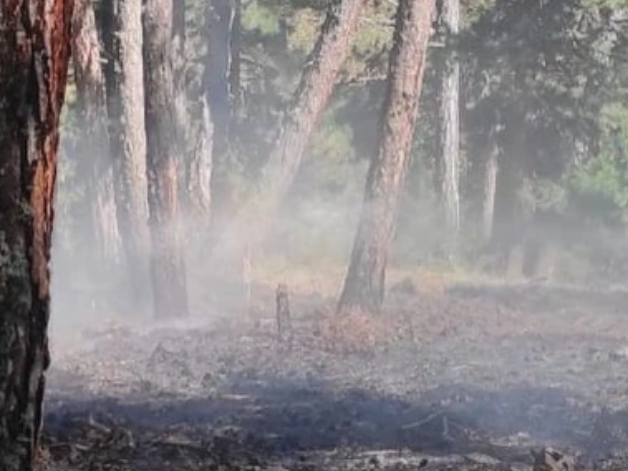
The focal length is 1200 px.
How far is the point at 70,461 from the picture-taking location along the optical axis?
8.40 metres

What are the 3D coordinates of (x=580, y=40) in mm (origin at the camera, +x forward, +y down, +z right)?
(25547, -4122, 5651)

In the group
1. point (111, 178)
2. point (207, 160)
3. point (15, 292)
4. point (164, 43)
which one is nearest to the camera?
point (15, 292)

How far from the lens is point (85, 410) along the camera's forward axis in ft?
34.8

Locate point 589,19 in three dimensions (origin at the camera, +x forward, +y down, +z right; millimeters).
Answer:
(25729, -4610, 5866)

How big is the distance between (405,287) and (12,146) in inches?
636

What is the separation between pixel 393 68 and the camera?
16253 mm

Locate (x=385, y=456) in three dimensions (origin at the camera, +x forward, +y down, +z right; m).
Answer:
(9.08, 1.68, 0.54)

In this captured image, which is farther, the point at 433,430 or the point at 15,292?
the point at 433,430

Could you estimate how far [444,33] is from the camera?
2560 centimetres

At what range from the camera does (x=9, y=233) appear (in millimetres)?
5003

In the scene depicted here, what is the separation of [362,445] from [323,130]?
24.7 m

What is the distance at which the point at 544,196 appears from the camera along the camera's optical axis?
27.6m

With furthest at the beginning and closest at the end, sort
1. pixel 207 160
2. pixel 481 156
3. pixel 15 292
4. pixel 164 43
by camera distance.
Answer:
pixel 481 156 → pixel 207 160 → pixel 164 43 → pixel 15 292

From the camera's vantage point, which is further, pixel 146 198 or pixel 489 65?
pixel 489 65

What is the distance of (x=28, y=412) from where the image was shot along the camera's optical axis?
16.9 feet

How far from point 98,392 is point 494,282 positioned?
12.3 metres

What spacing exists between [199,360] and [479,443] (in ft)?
15.9

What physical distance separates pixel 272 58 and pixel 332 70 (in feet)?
58.6

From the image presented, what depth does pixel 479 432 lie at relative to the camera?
33.6ft

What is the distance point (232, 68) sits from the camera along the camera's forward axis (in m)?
26.3

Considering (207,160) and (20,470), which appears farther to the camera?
(207,160)

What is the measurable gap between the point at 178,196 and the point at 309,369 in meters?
4.23
